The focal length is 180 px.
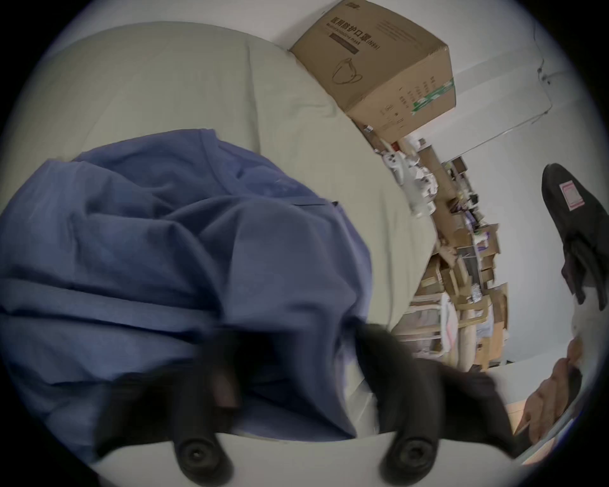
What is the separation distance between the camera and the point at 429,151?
3.887ft

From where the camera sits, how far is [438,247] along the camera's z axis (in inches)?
40.09

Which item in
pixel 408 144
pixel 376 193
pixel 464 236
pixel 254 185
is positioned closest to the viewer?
pixel 254 185

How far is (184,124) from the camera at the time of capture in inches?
5.72

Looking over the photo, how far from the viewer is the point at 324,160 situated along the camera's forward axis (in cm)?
29.6

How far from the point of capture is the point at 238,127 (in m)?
0.193

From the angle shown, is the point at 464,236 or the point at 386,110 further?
the point at 464,236

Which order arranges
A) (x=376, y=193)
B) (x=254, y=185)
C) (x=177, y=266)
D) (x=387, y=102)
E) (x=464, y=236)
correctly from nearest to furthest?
(x=177, y=266)
(x=254, y=185)
(x=376, y=193)
(x=387, y=102)
(x=464, y=236)

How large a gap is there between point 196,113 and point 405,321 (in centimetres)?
148.1

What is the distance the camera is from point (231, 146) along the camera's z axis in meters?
0.157

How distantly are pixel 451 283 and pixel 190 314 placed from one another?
1.498 meters

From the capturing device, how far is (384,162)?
57.0 cm

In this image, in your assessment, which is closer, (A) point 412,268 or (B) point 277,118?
(B) point 277,118

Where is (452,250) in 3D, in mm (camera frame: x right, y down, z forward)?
(1199, 53, 1144)

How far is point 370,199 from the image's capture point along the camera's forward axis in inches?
14.23

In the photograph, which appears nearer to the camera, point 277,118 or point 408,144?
point 277,118

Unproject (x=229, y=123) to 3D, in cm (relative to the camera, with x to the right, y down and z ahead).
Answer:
(-9.7, -15.6, 18.6)

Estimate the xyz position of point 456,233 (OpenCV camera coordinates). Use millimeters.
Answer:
(1283, -93, 1178)

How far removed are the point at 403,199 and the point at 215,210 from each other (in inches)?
24.55

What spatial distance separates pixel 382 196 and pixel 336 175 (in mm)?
183

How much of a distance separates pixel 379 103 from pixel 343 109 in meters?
0.144

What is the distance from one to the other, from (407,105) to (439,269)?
1079mm

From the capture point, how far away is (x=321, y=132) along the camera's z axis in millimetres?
334
